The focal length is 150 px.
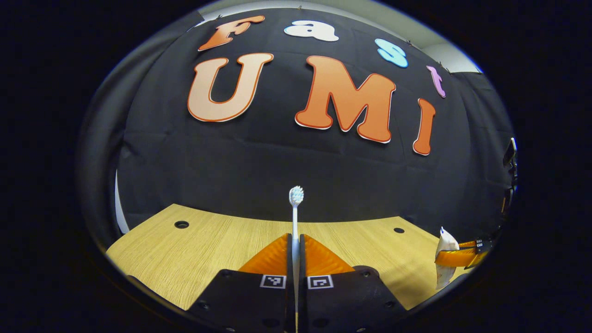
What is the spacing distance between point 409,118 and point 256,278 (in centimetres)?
70.3

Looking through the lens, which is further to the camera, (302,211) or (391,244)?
(302,211)

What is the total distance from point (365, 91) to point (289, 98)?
31.1cm

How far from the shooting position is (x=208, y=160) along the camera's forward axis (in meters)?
0.471

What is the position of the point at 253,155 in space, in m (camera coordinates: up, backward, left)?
(0.056, -0.491, 0.144)

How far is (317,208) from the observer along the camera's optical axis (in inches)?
22.41

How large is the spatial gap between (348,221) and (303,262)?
59.9 cm

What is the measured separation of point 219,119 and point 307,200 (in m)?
0.468

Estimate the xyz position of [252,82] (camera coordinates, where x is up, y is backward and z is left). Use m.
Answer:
(0.351, -0.423, 0.150)

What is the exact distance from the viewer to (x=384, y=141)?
500 mm

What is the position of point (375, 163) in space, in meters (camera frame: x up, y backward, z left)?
(0.027, -0.534, -0.325)

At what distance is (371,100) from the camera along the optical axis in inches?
18.60

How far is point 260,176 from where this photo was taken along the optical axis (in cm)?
51.2

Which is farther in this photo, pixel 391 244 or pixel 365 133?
pixel 365 133

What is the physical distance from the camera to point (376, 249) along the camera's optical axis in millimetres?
349

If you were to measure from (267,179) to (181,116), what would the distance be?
0.445 metres

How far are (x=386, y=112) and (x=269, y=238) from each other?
0.685 metres

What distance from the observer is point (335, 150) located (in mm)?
522

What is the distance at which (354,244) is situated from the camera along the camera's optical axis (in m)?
0.383

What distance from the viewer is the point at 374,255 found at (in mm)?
319
